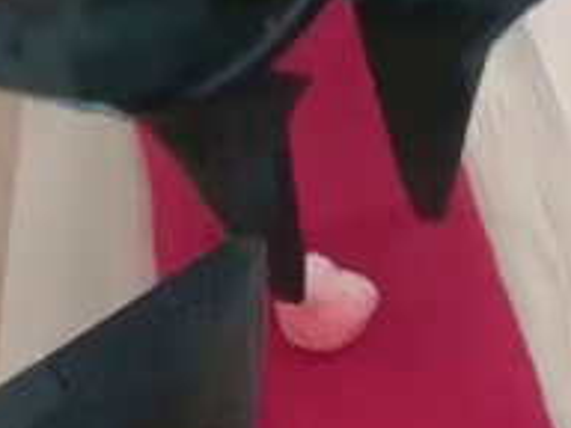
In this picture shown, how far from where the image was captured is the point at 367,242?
0.344 m

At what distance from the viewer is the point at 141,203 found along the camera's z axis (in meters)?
0.357

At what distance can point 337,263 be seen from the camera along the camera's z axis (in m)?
0.339

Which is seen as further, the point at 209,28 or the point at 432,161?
the point at 432,161

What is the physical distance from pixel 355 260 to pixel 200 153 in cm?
10.5

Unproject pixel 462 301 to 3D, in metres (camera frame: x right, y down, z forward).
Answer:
(0.062, 0.030, 0.333)

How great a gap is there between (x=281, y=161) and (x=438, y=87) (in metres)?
0.069

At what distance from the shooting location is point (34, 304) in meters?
0.331

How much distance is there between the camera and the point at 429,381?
0.315 metres

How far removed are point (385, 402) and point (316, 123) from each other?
11.5 cm

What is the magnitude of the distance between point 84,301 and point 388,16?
0.137 meters

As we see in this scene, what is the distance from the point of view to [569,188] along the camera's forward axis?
377 mm

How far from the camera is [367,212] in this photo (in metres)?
0.352

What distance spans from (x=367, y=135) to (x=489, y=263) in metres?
0.069

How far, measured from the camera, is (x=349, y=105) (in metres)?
0.380

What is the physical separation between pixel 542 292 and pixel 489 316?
29 millimetres

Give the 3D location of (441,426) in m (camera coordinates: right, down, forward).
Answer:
(0.050, 0.066, 0.307)

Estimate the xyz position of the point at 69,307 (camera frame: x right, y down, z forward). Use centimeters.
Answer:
(-6.9, 3.0, 33.1)

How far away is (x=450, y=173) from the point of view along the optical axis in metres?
0.298
